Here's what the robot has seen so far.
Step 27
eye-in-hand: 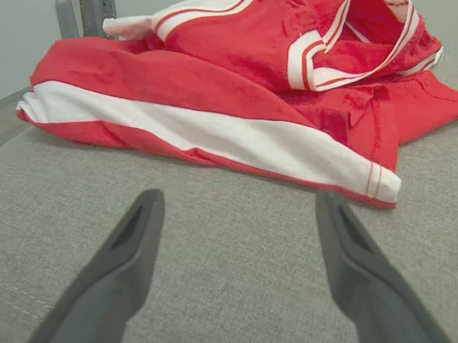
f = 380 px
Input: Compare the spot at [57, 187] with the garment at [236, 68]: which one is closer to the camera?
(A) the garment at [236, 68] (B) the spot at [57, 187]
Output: B
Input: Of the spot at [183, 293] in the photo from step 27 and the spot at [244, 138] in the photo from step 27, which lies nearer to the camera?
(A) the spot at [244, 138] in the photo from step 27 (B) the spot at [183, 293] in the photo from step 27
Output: B
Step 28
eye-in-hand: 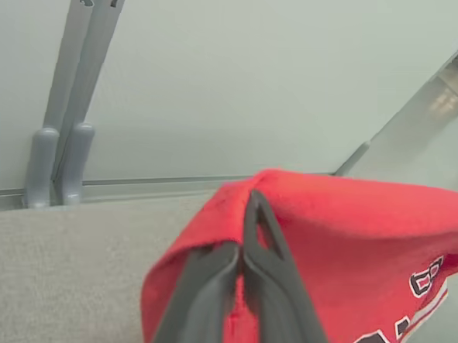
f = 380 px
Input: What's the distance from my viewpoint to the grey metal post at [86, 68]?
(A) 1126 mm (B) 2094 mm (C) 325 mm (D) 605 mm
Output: D
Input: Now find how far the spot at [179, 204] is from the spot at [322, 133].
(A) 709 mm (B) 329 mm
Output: A
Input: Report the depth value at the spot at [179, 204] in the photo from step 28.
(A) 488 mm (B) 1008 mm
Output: A
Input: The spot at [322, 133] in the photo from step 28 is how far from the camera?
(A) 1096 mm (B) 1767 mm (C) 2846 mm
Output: A
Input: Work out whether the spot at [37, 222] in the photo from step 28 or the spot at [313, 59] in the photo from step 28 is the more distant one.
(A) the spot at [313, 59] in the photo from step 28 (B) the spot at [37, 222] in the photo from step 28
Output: A
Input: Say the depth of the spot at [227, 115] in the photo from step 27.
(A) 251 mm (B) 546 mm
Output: A
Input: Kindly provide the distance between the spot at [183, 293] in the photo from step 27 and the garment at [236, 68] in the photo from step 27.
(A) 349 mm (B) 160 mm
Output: B
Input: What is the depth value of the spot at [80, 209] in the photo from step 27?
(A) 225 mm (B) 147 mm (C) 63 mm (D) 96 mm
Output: A
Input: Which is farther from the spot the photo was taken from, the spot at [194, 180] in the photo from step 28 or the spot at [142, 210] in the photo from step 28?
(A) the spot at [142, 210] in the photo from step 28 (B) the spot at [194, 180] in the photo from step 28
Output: B
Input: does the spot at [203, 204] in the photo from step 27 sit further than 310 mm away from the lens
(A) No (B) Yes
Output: A
